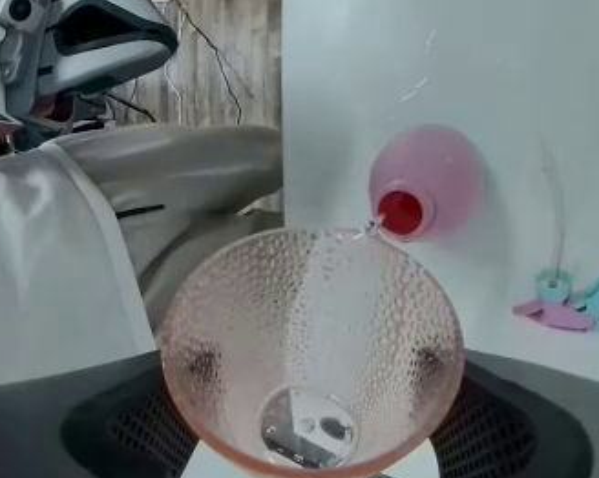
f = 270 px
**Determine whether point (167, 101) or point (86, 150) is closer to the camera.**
point (86, 150)

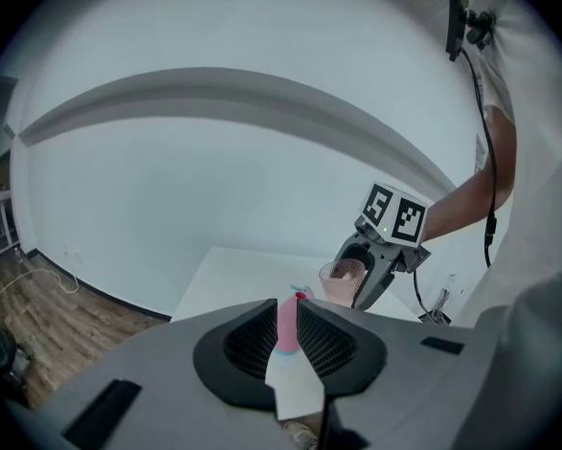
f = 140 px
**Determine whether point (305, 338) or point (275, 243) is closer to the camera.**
point (305, 338)

